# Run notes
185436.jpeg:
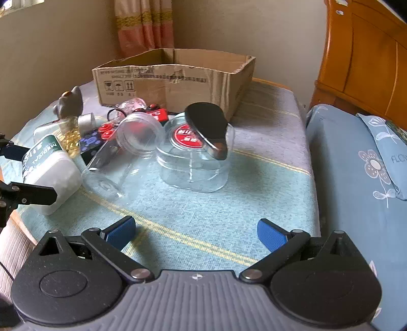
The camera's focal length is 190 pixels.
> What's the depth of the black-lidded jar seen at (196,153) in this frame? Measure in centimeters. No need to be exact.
Roughly 16 cm from the viewpoint.
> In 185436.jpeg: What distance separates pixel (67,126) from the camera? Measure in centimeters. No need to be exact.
Looks like 21 cm.
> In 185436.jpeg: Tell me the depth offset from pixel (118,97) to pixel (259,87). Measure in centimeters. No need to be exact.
It's 11 cm deeper.
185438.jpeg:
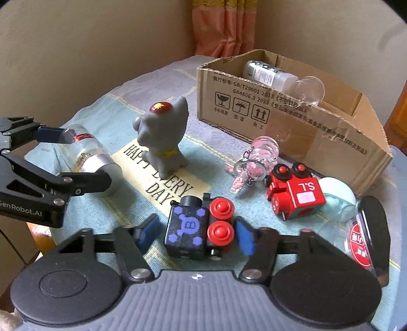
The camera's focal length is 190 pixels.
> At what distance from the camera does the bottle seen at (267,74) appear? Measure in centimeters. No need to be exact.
Depth: 27 cm.
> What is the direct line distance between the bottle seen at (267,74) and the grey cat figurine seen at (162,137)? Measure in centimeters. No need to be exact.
Somewhere around 22 cm.
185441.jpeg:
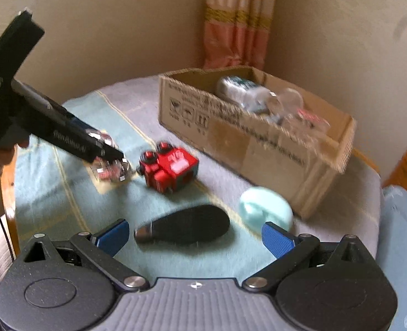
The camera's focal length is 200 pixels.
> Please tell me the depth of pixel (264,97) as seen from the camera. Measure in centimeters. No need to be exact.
33 cm from the camera.
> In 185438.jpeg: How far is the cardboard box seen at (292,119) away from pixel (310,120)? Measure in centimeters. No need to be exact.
Somewhere around 2 cm.
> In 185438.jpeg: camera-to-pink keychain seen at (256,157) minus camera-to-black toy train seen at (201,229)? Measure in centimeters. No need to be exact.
Something like 4 cm.
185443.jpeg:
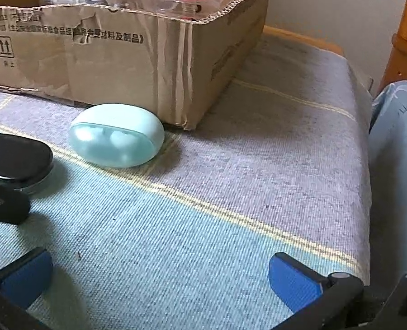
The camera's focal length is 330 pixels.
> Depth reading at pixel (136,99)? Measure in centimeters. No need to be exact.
Looks like 22 cm.
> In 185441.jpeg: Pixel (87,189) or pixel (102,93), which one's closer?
Pixel (87,189) is in front.
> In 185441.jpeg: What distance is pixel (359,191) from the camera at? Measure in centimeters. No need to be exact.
Somewhere near 27 cm.
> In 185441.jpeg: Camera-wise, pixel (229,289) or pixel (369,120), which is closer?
Pretty sure it's pixel (229,289).
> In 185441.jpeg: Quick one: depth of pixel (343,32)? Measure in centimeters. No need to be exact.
Maybe 57 cm.
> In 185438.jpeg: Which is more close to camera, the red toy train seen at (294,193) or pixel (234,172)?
The red toy train seen at (294,193), it seems.
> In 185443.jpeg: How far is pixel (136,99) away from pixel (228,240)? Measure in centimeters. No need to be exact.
Close to 11 cm.
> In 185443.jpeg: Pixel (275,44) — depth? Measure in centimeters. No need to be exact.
The camera is 39 cm from pixel (275,44).
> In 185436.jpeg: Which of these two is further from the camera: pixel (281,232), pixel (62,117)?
Pixel (62,117) is further away.
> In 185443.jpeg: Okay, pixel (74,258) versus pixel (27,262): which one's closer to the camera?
Pixel (27,262) is closest.
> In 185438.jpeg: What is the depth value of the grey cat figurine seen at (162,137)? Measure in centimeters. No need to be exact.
Roughly 16 cm from the viewpoint.
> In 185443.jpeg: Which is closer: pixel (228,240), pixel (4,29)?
Pixel (228,240) is in front.
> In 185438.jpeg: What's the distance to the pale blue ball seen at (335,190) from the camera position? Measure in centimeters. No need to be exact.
Approximately 16 cm.
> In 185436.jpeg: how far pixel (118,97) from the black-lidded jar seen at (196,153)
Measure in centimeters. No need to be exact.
I'd say 22 cm.
